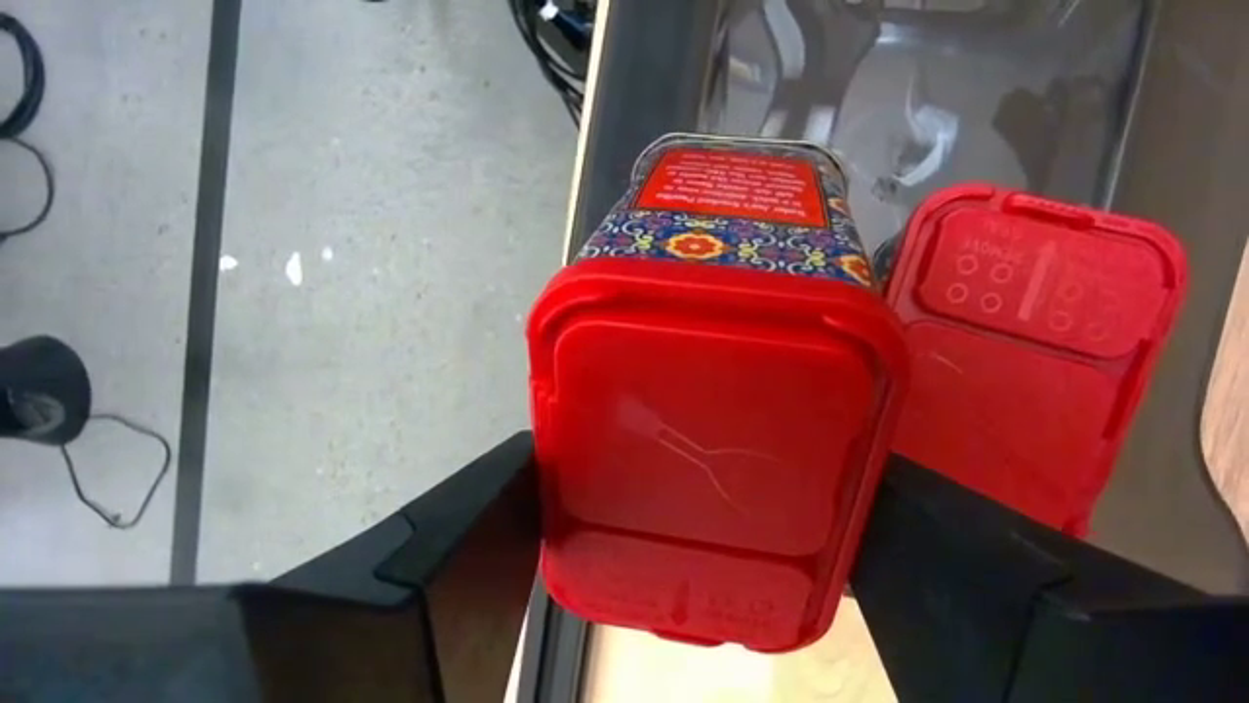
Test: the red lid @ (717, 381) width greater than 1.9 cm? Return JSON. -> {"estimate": true}
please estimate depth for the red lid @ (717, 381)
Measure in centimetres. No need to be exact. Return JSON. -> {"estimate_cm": 8}
